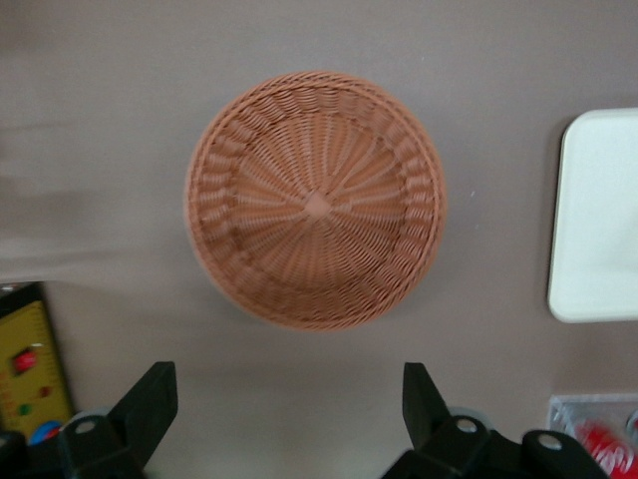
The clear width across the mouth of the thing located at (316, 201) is 27.4 centimeters.
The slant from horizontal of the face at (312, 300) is 57 degrees.
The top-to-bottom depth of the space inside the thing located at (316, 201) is 4.8 centimeters.
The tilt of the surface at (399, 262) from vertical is 31 degrees.
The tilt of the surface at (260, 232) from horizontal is 5 degrees.
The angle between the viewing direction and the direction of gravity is 13 degrees.
